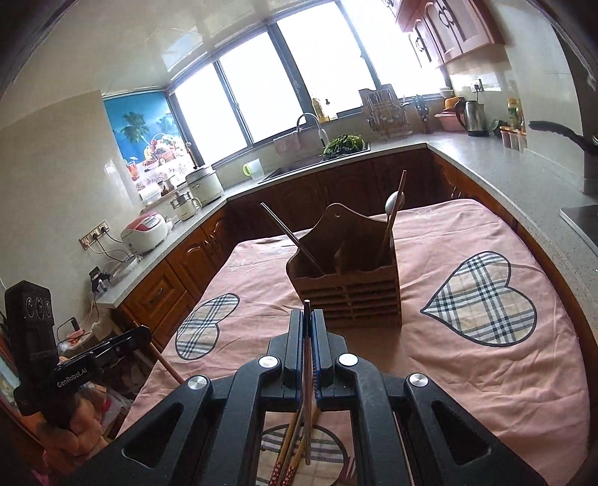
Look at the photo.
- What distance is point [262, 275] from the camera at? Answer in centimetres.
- 58.9 centimetres.
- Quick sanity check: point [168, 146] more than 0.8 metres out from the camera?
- Yes.
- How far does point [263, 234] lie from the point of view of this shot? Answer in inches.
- 68.1 inches.
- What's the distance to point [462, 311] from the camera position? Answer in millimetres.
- 285 millimetres.
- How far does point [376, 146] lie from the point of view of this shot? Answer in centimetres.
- 133.4 centimetres.
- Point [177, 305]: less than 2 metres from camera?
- Yes.
